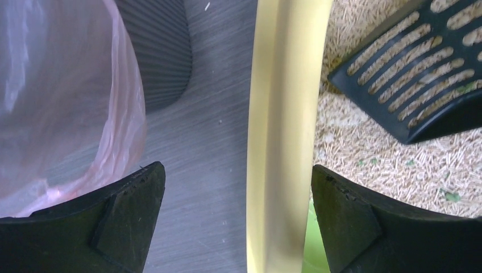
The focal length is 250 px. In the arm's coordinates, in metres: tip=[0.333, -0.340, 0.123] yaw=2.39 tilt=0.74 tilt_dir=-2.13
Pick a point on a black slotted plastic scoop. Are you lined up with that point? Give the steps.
Black slotted plastic scoop: pixel (437, 110)
Spot straight below the gripper: (255, 140)
Offset right in the picture: about 0.148 m
Offset up in the picture: about 0.033 m
Picture right, in the arm's axes = (cos(yaw), sin(yaw)) = (cos(2.39), sin(2.39)) = (-0.731, 0.683)
Picture up, in the arm's axes = (-sin(yaw), cos(yaw)) = (-0.683, -0.731)
Move = offset right * picture right + offset up * picture up = 0.148 * (-0.731, 0.683) + 0.033 * (-0.683, -0.731) = (-0.131, 0.077) m
Target = tip + move = (0.333, -0.340) + (-0.131, 0.077) = (0.202, -0.263) m
Distance to move = sqrt((-0.131)^2 + 0.077^2) = 0.152 m
Lined up (within 0.02 m)? 0.152 >= 0.02, so no
